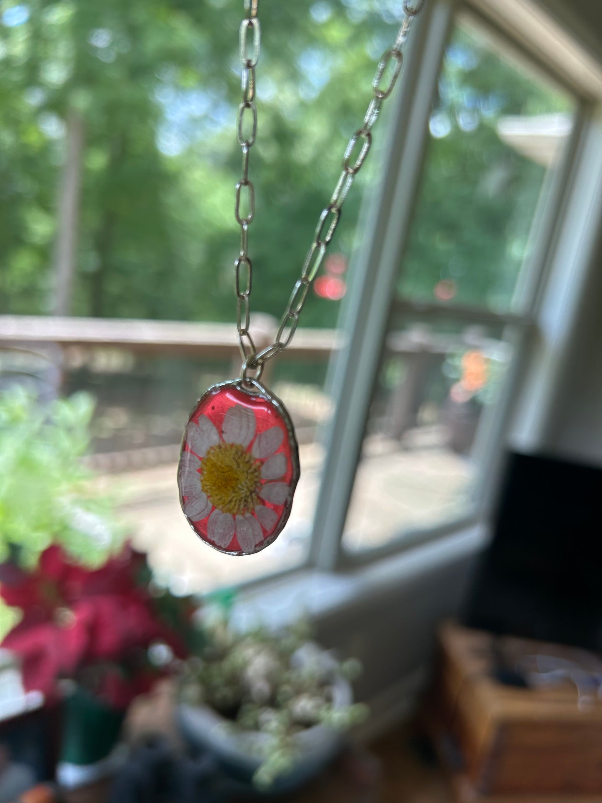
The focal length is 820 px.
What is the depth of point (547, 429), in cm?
216.8
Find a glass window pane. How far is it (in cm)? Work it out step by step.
Location: (481, 175)
Opposite edges: (458, 303), (505, 50)
Apparent span = √((505 - 458)² + (303 - 50)²) = 257 px
True span ≈ 55.9 cm
Distance from the camera = focal length × true span / apparent span = 820 × 55.9 / 257 = 178.4 cm
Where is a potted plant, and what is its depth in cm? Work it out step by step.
Location: (267, 704)
Opposite edges: (182, 676), (346, 729)
Apparent span = √((346 - 182)² + (729 - 676)²) = 172 px
True span ≈ 26.6 cm
Distance from the camera = focal length × true span / apparent span = 820 × 26.6 / 172 = 126.8 cm
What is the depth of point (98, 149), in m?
1.305
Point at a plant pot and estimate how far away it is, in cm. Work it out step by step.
Location: (252, 742)
Opposite edges: (185, 739), (342, 745)
Apparent span = √((342 - 185)² + (745 - 739)²) = 157 px
True span ≈ 23.2 cm
Distance from the camera = focal length × true span / apparent span = 820 × 23.2 / 157 = 121.2 cm
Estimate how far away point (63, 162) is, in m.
1.291
